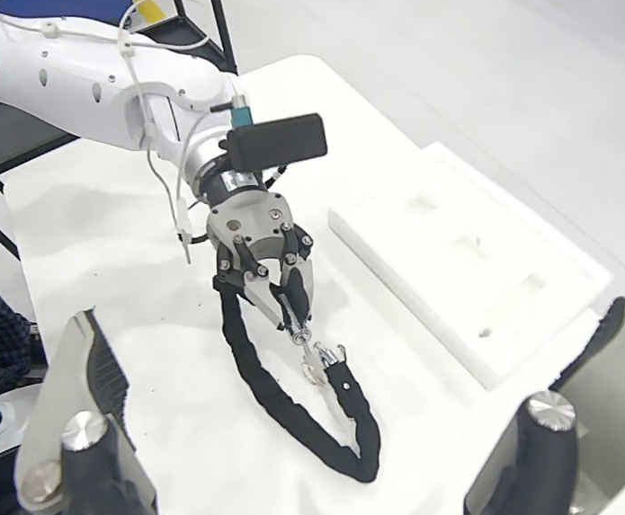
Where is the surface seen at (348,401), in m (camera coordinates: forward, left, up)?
(0.453, -0.034, -0.156)

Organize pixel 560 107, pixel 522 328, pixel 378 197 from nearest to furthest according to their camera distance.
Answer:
pixel 522 328, pixel 378 197, pixel 560 107

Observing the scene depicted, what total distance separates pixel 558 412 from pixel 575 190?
1651 millimetres

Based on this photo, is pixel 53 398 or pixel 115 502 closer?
pixel 115 502

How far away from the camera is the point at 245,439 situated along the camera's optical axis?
455 mm

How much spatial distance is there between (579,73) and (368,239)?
1.85 meters

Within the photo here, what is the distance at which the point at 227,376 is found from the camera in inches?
19.57

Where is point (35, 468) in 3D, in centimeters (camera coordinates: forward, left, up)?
(8.2, 5.5, -4.2)

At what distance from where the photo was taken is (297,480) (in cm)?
42.8

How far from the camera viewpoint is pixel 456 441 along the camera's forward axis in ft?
1.43

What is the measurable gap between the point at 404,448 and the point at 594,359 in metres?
0.40

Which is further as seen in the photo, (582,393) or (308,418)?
(308,418)

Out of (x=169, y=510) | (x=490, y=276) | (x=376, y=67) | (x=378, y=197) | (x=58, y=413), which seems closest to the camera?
(x=58, y=413)

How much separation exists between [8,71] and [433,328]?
0.49 m

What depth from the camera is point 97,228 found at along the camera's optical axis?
64.3cm

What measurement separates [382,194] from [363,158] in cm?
11.2

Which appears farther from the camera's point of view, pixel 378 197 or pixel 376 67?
pixel 376 67

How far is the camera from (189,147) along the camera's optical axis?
0.41 metres

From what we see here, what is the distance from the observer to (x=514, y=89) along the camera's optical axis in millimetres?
1787

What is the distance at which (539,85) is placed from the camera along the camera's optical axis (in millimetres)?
1795

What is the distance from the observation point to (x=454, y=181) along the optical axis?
0.59 m

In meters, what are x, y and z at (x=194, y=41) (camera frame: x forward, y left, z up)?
(1.375, 0.373, 0.665)

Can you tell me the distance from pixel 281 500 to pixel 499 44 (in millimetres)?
2179
